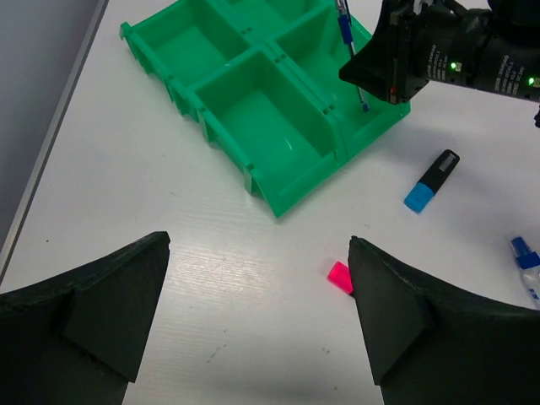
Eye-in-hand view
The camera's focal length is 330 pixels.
- the blue pen at [346, 20] side-to-side offset (mm; positive means right): +86
- the blue cap at [420, 196] offset left or right (mm; count right as positive): +199
- fingertip plane to the blue pen at [346, 20] (mm): 299
